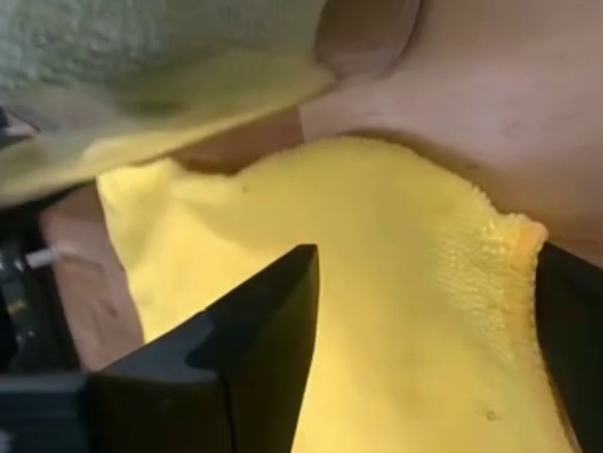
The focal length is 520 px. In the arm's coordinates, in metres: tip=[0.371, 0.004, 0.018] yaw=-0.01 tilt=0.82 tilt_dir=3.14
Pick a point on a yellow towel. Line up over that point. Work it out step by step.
Yellow towel: pixel (428, 391)
Where the gripper would land: (477, 240)
Offset right in the image ≈ -0.011 m
Offset up in the image ≈ -0.052 m
Image right, in the arm's axes = (cos(yaw), sin(yaw)) = (cos(-0.01), sin(-0.01)) = (1.000, -0.010)
Image up, in the arm's axes = (-sin(yaw), cos(yaw)) = (0.010, 1.000)
Move = offset right × image right + offset up × image up = -0.011 × (1.000, -0.010) + (-0.052) × (0.010, 1.000) = (-0.012, -0.052) m
Target = tip + move = (0.371, 0.004) + (-0.012, -0.052) = (0.359, -0.048) m
Distance to move = √((-0.012)² + (-0.052)²) = 0.053 m
Lined up before moving (within 0.02 m)? 0.053 ≥ 0.02, so no
